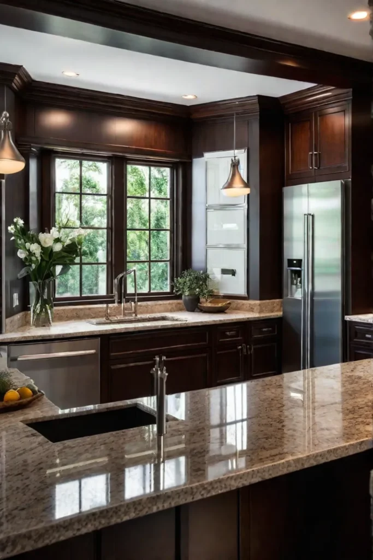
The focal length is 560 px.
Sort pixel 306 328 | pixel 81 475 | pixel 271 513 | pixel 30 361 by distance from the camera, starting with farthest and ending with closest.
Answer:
pixel 306 328 > pixel 30 361 > pixel 271 513 > pixel 81 475

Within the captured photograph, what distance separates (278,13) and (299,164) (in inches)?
78.3

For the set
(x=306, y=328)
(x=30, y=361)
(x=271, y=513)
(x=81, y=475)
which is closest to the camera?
(x=81, y=475)

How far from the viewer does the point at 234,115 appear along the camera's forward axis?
5117mm

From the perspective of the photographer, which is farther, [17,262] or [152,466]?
[17,262]

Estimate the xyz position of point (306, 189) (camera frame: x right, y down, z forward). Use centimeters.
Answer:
(102, -77, 477)

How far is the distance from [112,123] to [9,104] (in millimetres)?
1016

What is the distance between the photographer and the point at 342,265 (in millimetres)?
4500

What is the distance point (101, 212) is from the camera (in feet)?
16.6

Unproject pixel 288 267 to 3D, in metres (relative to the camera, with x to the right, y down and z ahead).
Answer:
(0.91, -0.11, 5.00)

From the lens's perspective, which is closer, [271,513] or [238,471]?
[238,471]

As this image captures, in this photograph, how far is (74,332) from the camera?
404 cm

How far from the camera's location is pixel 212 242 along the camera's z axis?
5328mm

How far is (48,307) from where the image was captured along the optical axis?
427 centimetres

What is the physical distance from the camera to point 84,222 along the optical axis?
16.3 feet

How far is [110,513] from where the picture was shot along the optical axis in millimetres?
1300

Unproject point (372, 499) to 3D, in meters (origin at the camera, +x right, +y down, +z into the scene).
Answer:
(0.21, 0.24, 0.62)

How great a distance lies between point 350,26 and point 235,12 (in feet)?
2.51

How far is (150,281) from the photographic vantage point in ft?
17.5

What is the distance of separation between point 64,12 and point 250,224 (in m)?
2.74

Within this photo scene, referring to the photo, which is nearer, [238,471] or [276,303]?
[238,471]

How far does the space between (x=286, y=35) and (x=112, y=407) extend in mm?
2530

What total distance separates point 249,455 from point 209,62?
264cm
